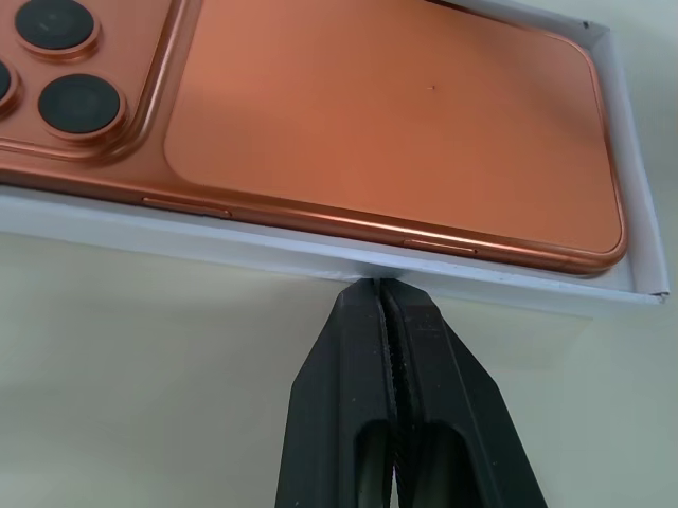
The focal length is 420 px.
Measure how far the spot at pixel <297, 267> and the spot at pixel <488, 271> are from each other. I need it in centimetres.
Answer: 4.3
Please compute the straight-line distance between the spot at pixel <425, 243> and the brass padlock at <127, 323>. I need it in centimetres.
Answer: no brass padlock visible
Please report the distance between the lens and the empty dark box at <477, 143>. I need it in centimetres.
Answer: empty dark box not found
distance from the spot at pixel <183, 155> to the spot at pixel <389, 332>, in centimetres?
Answer: 5.6
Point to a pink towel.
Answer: not in view
